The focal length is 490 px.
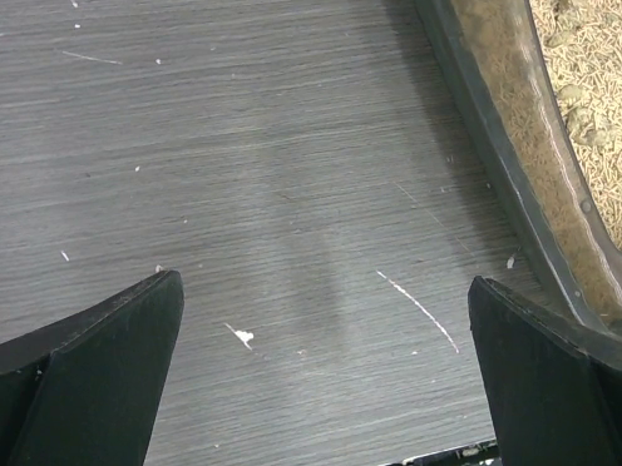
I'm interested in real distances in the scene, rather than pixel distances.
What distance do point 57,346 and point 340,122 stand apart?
0.27 m

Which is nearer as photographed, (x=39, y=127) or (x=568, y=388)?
(x=568, y=388)

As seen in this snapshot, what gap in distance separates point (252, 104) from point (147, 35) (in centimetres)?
8.2

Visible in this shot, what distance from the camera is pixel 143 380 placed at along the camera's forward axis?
0.393ft

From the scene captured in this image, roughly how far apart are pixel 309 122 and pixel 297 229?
73mm

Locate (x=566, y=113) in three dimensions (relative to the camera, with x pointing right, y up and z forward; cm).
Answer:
(17.0, 8.0, 31.7)

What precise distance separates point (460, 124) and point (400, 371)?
17.6cm

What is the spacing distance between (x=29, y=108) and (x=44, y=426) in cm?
29.0

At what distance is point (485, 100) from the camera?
0.28 m

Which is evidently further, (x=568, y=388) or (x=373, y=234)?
(x=373, y=234)

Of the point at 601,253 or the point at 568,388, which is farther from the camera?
the point at 601,253

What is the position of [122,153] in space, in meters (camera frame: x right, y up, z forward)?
(-0.120, 0.051, 0.315)

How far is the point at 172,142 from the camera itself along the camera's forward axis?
1.047ft

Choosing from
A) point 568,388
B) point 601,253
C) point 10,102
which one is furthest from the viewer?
point 10,102

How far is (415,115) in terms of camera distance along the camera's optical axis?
0.34 meters

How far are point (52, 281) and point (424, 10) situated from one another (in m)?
0.28

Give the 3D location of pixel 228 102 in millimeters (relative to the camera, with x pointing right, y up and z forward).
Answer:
(-54, 87, 325)

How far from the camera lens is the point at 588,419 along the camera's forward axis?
0.260 feet

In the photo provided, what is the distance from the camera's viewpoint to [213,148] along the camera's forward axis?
32.2 cm

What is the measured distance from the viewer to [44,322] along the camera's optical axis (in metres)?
0.30

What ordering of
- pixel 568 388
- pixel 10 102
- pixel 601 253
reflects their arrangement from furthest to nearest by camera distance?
pixel 10 102
pixel 601 253
pixel 568 388

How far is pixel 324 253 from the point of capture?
324mm

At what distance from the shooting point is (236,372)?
0.31 metres
